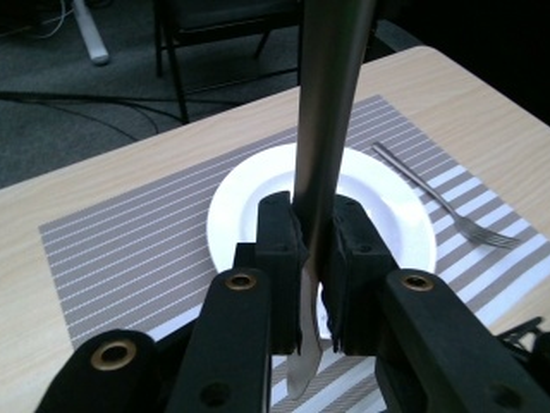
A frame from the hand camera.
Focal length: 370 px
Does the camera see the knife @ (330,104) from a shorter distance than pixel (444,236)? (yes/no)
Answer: Yes
